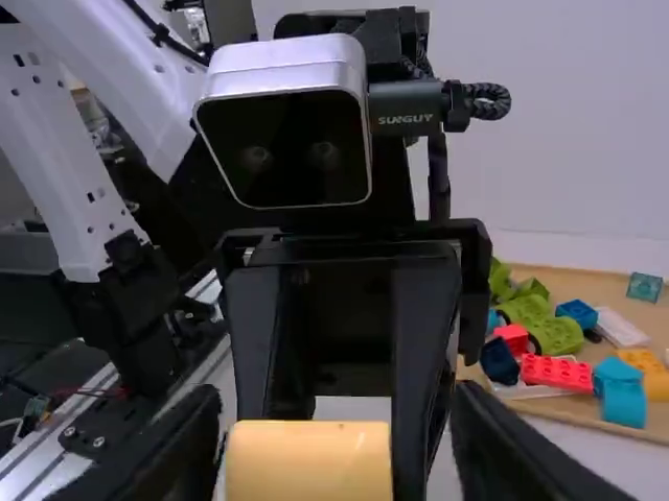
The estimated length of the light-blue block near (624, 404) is 6.4 centimeters.
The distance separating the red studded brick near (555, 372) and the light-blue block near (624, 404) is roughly 6.1 centimeters.
